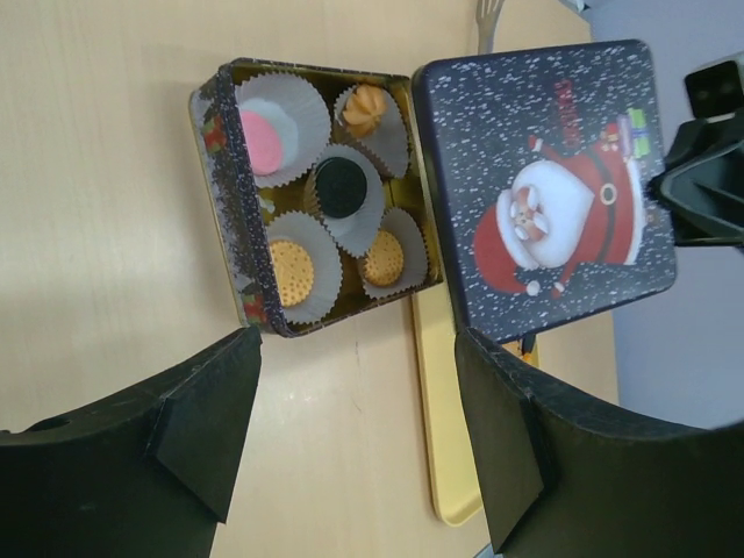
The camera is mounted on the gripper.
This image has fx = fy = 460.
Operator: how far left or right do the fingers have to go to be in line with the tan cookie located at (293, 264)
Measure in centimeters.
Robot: left: 5.1
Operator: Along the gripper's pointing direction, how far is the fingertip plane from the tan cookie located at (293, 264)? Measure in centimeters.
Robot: 13.2
